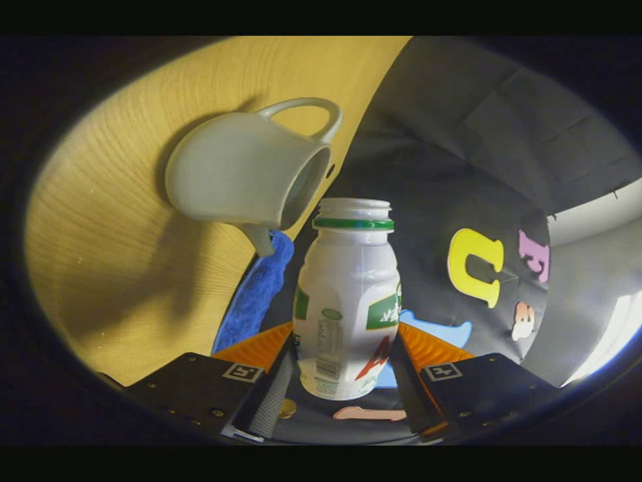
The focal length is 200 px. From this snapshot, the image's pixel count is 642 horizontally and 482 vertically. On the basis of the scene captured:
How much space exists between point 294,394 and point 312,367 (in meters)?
0.477

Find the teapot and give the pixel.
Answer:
(242, 174)

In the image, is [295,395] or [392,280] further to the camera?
[295,395]

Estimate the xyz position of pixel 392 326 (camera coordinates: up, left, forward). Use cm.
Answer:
(-5.2, -3.9, 9.6)

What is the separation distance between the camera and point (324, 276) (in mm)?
92

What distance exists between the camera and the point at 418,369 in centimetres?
6.5

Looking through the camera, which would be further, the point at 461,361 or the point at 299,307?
the point at 299,307

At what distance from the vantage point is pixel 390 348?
104mm

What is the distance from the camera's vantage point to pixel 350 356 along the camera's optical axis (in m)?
0.091

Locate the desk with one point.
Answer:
(122, 268)

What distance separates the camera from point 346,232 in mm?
91

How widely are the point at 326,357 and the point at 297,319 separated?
30 millimetres

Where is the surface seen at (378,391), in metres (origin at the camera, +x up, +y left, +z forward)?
(-0.479, -0.159, 0.394)

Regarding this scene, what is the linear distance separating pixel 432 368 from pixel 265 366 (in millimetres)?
79

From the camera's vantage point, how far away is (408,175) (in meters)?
0.555

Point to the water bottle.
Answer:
(348, 294)

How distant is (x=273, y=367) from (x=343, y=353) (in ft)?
0.126

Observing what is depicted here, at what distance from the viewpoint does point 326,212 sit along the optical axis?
98mm

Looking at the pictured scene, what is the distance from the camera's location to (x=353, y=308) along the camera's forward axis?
8.7 cm

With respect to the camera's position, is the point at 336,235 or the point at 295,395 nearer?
the point at 336,235
